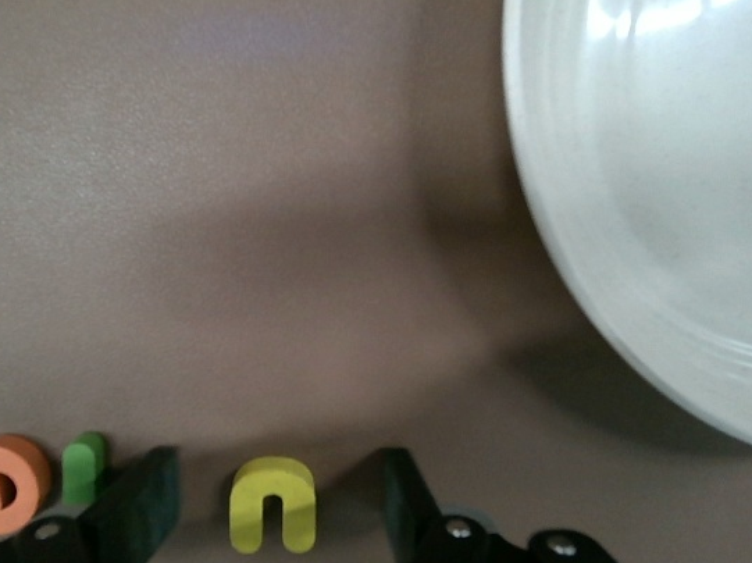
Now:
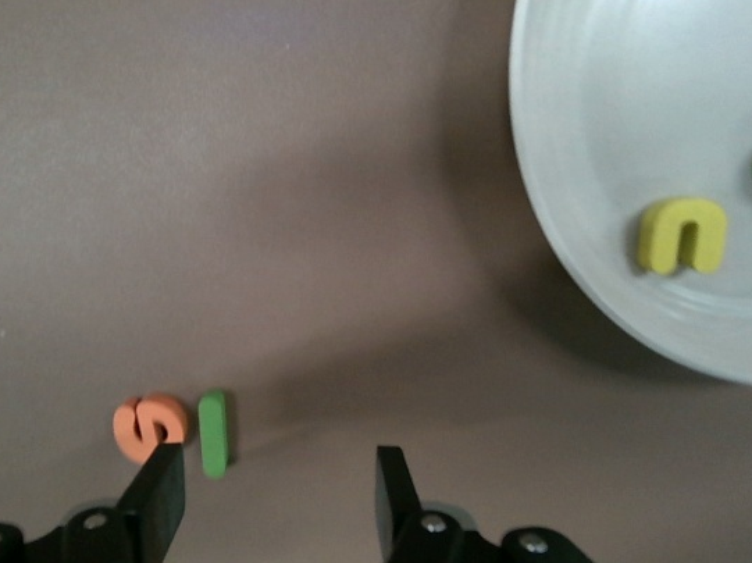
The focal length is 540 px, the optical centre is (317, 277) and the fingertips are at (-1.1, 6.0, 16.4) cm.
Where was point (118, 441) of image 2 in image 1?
out of view
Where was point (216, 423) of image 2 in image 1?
[85, 479]
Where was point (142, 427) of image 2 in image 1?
out of view
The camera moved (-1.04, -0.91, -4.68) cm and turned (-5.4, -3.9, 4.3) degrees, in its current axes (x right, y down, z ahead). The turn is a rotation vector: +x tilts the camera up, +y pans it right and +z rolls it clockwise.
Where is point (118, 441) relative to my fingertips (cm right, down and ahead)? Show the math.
Same point in image 1: out of view, so can't triangulate
Depth by eye: about 19.8 cm
Right of the camera = (x - centre x) * depth / focal length = (118 - 317) * 19.8 / 540 = -7.3 cm
Down from the camera = (y - centre y) * depth / focal length = (441 - 277) * 19.8 / 540 = 6.0 cm
From the fingertips = (right, down, depth) - fingertips = (-7.3, 6.0, 19.8) - (-1.1, 6.0, 16.4) = (-6.2, 0.0, 3.4) cm
Between the fingers? no
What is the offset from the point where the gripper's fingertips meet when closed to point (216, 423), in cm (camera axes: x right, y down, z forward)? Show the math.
Same point in image 1: (85, 479)
Lens distortion: small
Corrected for the turn = (85, 479) rotated by (5.4, 3.9, -4.3) degrees = (147, 433)
Shift in x = 147 - 216 = -69 px
Pixels from centre = 147 - 317 = -170 px
Depth = (focal length * move right - pixels from centre * move ahead) / shift = (540 * (-1.04) - (-170) * (-4.68)) / (-69) = (-561.6 - 795.6) / (-69) = -1357.2 / (-69) = 19.7 cm
Right of the camera = (x - centre x) * depth / focal length = (216 - 317) * 19.7 / 540 = -3.7 cm
Down from the camera = (y - centre y) * depth / focal length = (423 - 277) * 19.7 / 540 = 5.3 cm
From the fingertips = (right, down, depth) - fingertips = (-3.7, 5.3, 19.7) - (-1.1, 6.0, 16.4) = (-2.6, -0.7, 3.3) cm
Between the fingers? no
